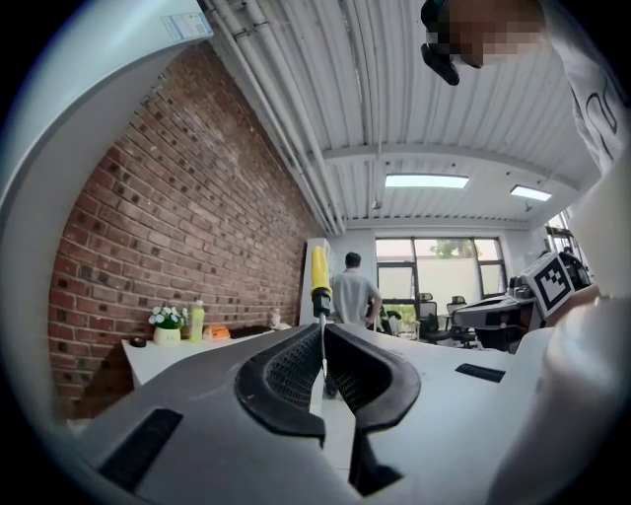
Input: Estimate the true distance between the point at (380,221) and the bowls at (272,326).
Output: I can't find the bowls in this picture.
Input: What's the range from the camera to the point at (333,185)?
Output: 2.44 metres
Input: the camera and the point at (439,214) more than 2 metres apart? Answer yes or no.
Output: yes
